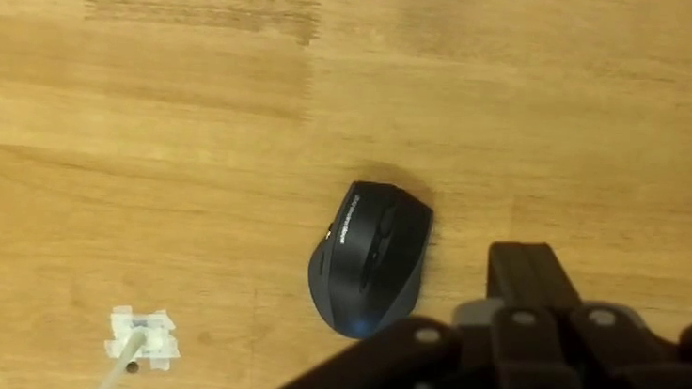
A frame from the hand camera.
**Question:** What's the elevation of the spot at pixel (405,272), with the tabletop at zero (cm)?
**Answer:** about 3.0 centimeters

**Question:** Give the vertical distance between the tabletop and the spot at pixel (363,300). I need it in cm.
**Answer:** about 3.2 centimeters

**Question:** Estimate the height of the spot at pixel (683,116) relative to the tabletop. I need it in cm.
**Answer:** about 0.0 centimeters

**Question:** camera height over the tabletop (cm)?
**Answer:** about 41.7 centimeters

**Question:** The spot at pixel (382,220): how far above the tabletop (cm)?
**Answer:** about 3.0 centimeters

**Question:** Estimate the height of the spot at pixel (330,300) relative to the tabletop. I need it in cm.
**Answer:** about 2.8 centimeters

